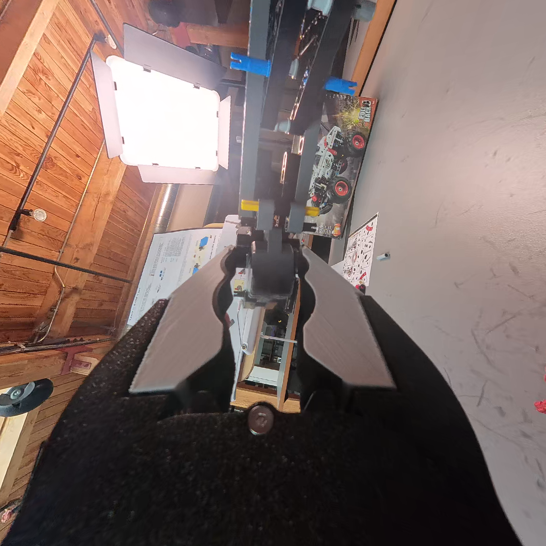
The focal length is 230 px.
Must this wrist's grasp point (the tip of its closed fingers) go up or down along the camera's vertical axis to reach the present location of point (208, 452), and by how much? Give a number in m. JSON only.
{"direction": "down", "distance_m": 0.051}

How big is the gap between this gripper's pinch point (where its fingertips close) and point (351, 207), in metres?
0.388

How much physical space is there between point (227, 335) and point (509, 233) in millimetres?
158

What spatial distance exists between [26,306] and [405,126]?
142.40 inches

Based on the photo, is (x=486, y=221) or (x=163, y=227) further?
(x=163, y=227)

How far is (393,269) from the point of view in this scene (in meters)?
0.250

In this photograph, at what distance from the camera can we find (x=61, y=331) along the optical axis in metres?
2.650

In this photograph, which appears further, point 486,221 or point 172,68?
point 172,68

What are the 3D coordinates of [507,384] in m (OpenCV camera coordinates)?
(0.115, 0.055, 0.112)

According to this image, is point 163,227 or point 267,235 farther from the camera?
point 163,227

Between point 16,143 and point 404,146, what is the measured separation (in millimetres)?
3314

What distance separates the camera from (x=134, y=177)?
3.696 meters

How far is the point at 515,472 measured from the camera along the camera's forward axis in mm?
102

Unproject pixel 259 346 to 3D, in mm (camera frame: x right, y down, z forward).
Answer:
(-202, 1116, 3491)

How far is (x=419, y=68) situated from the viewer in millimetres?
274

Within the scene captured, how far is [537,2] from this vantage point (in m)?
0.133

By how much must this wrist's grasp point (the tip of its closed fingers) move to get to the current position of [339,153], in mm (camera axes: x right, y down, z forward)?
(131, -219, 297)

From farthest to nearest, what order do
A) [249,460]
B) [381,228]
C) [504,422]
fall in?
[381,228]
[504,422]
[249,460]

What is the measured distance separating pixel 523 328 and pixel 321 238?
1.981m

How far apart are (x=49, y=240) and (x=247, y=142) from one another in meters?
3.548

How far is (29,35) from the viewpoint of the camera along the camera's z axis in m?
1.828

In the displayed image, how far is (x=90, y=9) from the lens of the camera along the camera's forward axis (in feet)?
8.409

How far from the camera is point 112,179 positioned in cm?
297.8

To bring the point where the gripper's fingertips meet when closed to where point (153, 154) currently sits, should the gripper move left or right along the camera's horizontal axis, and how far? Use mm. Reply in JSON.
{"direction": "left", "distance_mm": 309}

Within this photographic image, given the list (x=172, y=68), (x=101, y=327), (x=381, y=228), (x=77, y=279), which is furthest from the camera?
(x=101, y=327)

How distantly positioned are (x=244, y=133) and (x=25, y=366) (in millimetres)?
3040

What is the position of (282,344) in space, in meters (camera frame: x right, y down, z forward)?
(0.158, 1.222, 3.913)
